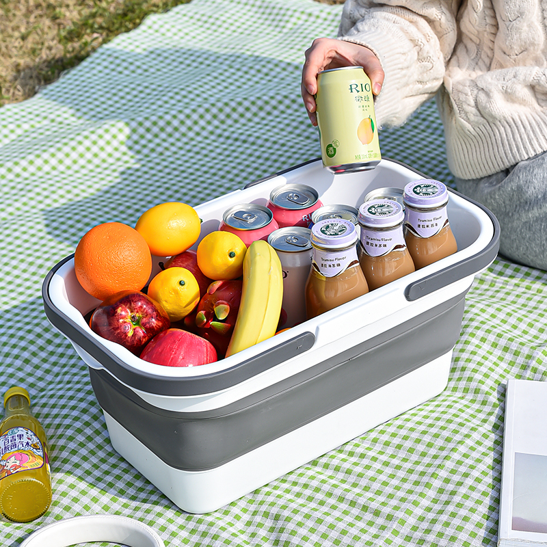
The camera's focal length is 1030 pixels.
The estimated depth of the banana located at (258,297) from the camera is 104.7 centimeters.
The estimated depth of the collapsible storage box located at (285,368) from the camera is 103.9 centimeters.
The estimated depth of the red apple located at (129,319) from the camera is 105.8 centimeters.
The estimated depth of the glass bottle with brown drink located at (333,267) from the camera is 106.5 centimeters.
The estimated depth of the spot at pixel (518,470) from the camera is 114.2 centimeters.
The estimated depth of the spot at pixel (256,260) from the camera is 107.1 centimeters.
In camera coordinates, the spot at pixel (475,224) has a depth of 117.6 centimeters.
